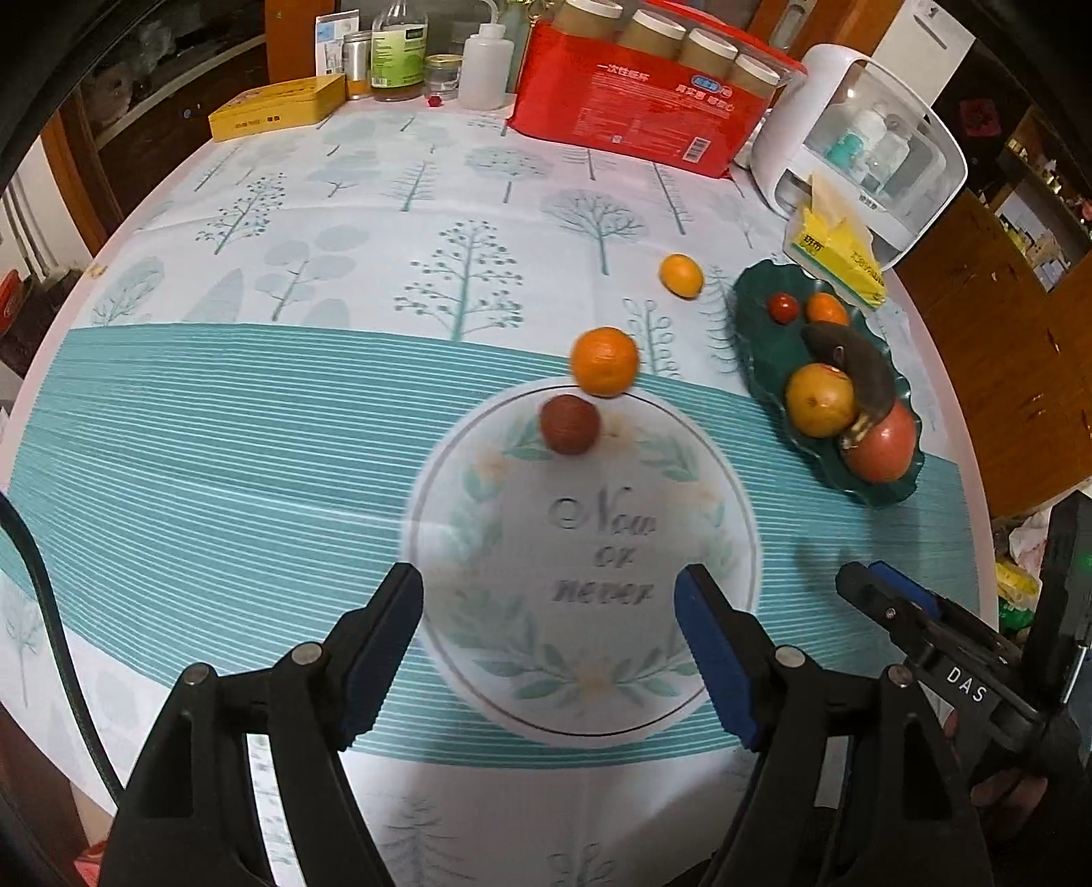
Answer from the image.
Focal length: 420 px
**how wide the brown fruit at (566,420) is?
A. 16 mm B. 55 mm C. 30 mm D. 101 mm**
C. 30 mm

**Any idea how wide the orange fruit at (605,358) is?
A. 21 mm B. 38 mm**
B. 38 mm

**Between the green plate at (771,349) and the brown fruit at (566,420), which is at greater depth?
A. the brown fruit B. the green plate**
B. the green plate

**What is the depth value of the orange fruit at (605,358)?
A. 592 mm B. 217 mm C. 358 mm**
B. 217 mm

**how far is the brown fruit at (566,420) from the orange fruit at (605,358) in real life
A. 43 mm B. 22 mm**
A. 43 mm

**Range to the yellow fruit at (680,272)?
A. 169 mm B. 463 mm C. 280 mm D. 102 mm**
C. 280 mm

